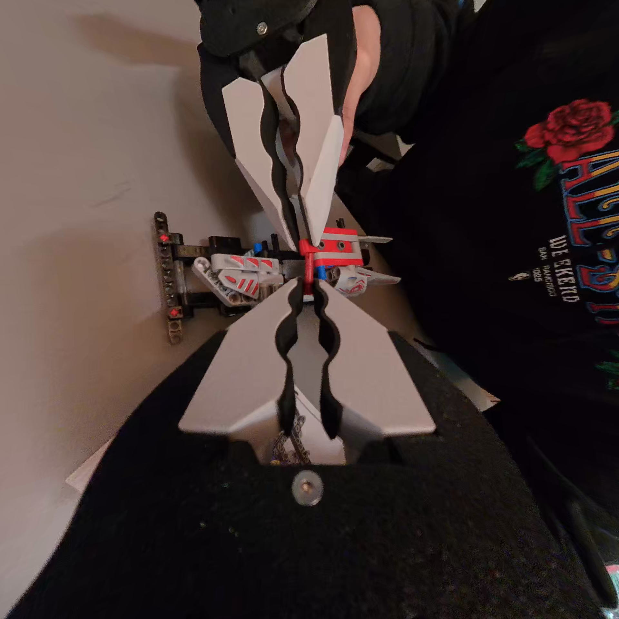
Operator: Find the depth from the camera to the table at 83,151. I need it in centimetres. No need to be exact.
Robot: Roughly 17 cm.
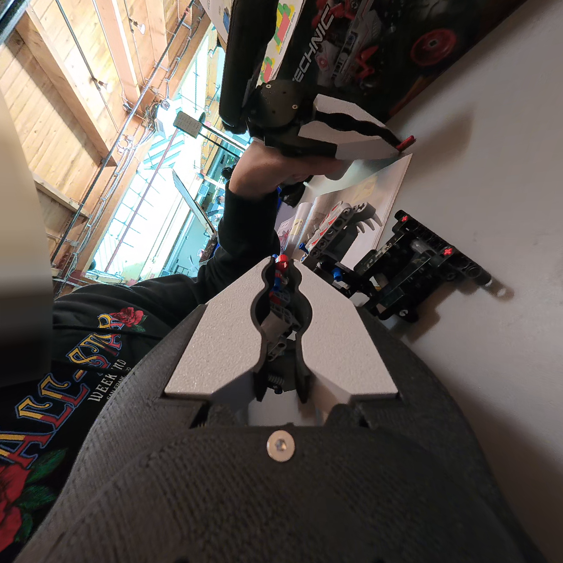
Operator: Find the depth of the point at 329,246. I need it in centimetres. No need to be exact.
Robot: Roughly 15 cm.
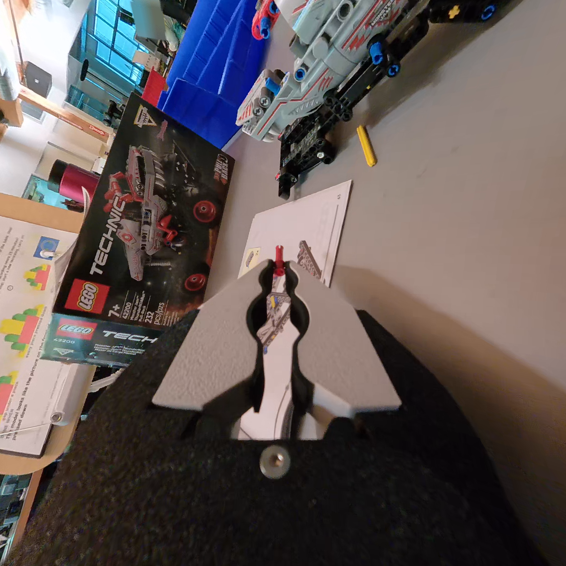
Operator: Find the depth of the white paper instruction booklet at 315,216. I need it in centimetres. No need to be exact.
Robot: Roughly 20 cm.
